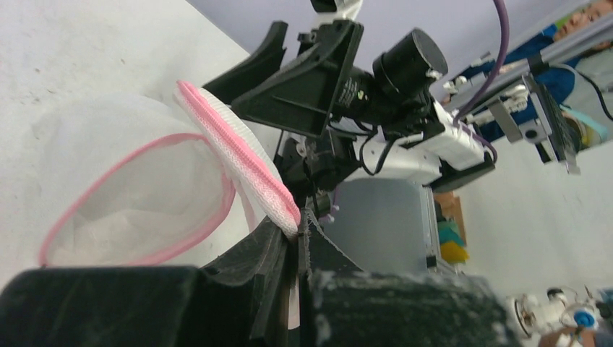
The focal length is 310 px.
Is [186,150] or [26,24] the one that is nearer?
[186,150]

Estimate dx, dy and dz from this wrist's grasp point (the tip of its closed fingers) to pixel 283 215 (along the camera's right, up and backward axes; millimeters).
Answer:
(-3, 3, 37)

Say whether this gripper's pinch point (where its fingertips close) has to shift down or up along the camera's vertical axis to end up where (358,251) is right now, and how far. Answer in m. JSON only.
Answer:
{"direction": "down", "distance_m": 0.137}

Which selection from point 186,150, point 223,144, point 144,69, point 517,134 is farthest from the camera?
point 517,134

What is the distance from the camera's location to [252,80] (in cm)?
33.1

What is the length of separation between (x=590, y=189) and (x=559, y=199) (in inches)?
6.54

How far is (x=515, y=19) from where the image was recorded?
0.633 metres

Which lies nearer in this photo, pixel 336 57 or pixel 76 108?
pixel 336 57

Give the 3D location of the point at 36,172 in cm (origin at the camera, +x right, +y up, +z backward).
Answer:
(-28.7, 0.5, -33.0)

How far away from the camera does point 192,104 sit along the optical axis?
0.429ft

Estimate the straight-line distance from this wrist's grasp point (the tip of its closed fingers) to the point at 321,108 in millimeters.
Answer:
145

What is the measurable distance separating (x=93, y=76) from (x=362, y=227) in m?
0.552

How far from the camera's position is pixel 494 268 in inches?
83.76

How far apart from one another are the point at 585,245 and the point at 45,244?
8.162 feet

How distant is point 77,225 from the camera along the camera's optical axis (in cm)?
27.6

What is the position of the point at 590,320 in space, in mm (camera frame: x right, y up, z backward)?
(719, -361, -780)

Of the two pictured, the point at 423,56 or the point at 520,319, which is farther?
the point at 520,319

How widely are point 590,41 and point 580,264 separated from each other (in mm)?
1848

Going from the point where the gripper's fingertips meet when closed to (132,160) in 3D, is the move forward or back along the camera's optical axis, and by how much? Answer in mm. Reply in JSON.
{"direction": "forward", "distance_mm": 95}

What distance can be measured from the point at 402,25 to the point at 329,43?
0.461m

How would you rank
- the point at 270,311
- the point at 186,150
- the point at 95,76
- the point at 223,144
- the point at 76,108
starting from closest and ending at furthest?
the point at 270,311
the point at 223,144
the point at 186,150
the point at 76,108
the point at 95,76

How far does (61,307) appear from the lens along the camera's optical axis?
1.21 inches

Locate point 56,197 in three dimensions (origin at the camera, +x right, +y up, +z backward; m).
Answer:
(-0.251, -0.021, -0.312)

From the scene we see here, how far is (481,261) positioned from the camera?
219.9cm

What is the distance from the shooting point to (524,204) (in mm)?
2166

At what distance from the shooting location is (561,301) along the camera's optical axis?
0.876 meters

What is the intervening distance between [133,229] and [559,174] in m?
2.619
